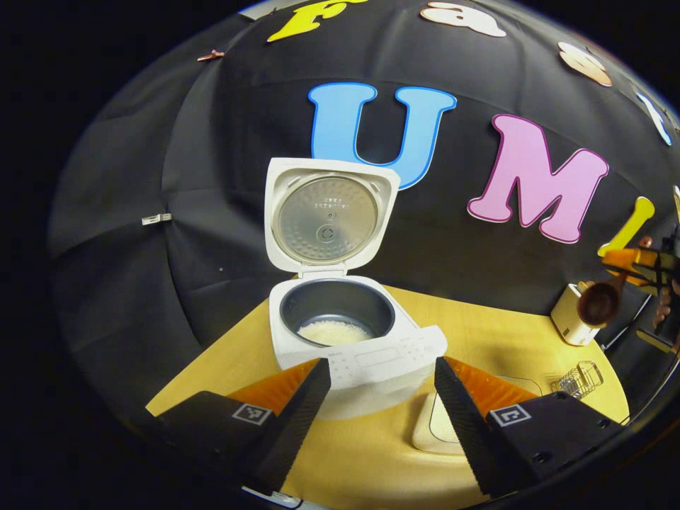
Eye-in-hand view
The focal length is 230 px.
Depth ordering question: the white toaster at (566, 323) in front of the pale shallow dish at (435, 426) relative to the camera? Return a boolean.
false
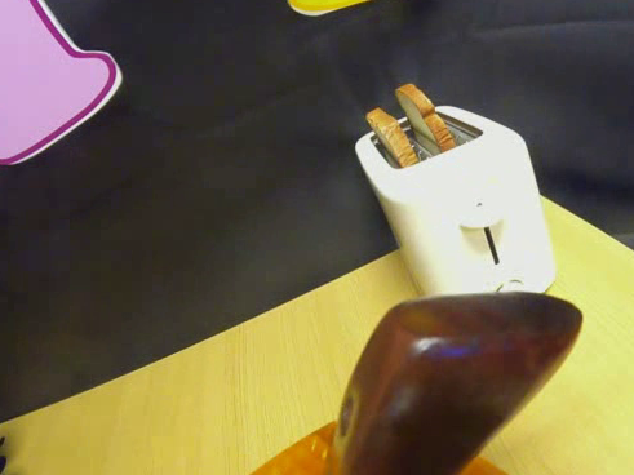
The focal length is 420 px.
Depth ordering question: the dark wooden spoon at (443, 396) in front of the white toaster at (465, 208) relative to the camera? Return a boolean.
true
